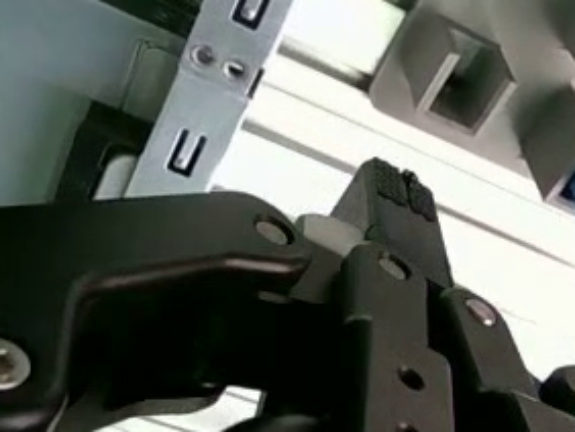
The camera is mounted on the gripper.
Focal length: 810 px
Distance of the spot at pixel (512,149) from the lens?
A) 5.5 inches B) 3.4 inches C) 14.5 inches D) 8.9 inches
C
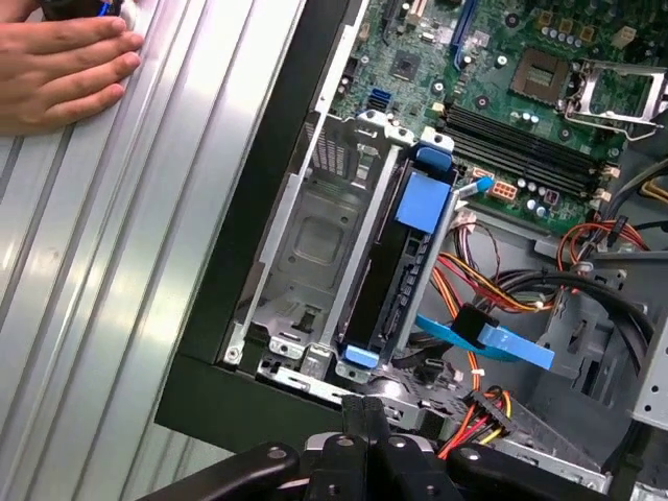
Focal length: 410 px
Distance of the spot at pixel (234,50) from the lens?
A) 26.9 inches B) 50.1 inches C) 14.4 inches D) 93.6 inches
C
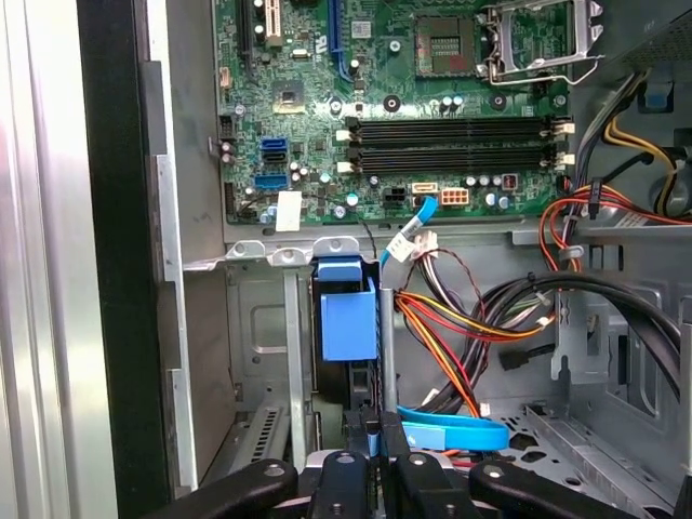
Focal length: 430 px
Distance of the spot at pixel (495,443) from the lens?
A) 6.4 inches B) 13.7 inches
A
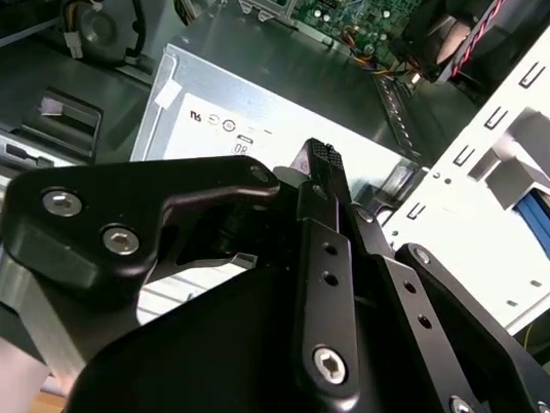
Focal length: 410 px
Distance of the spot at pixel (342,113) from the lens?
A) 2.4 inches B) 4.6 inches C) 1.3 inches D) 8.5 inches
D
